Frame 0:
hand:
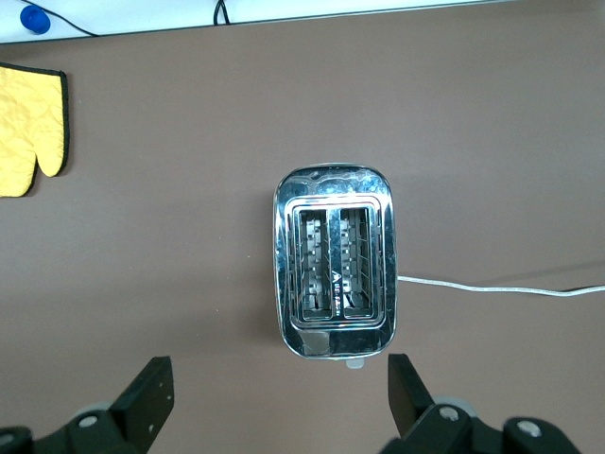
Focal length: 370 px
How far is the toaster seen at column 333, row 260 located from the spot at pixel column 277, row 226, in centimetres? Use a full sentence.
The 3D distance between the toaster seen at column 333, row 260 and the spot at pixel column 277, row 226 comes to 8.2 cm.
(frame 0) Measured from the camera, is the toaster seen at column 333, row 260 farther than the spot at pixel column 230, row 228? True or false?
False.
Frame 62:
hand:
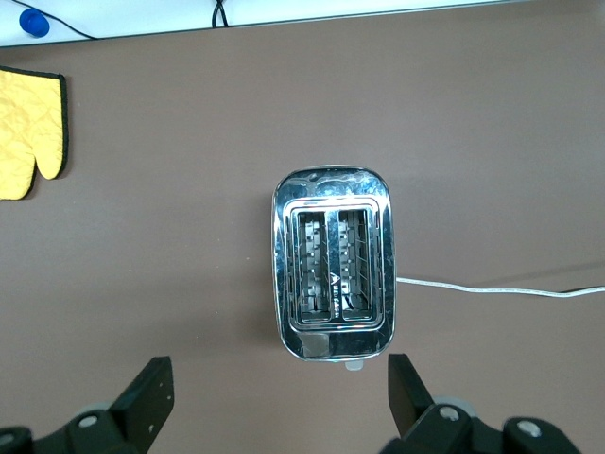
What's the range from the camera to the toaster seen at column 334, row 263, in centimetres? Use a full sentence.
The range from the camera to the toaster seen at column 334, row 263 is 45.9 cm.
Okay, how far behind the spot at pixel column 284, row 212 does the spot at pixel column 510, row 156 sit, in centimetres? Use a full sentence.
Taking the spot at pixel column 284, row 212 as the reference, the spot at pixel column 510, row 156 is farther away by 17.5 cm.
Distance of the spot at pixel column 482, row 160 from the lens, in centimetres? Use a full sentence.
In camera coordinates, the spot at pixel column 482, row 160 has a depth of 63.1 cm.
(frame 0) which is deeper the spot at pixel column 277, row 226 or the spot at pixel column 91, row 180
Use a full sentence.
Comparing the spot at pixel column 91, row 180 and the spot at pixel column 277, row 226, the more distant object is the spot at pixel column 91, row 180.
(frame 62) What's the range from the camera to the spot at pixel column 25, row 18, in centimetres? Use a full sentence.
The scene depth at the spot at pixel column 25, row 18 is 61.3 cm.
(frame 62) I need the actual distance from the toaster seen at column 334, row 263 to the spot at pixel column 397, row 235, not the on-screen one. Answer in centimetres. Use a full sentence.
The spot at pixel column 397, row 235 lies at a distance from the toaster seen at column 334, row 263 of about 21.6 cm.
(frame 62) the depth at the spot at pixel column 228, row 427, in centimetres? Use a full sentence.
The depth of the spot at pixel column 228, row 427 is 64.2 cm.
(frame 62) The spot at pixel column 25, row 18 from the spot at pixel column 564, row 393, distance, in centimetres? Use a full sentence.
Measured point to point, the spot at pixel column 25, row 18 and the spot at pixel column 564, row 393 are 112.8 cm apart.
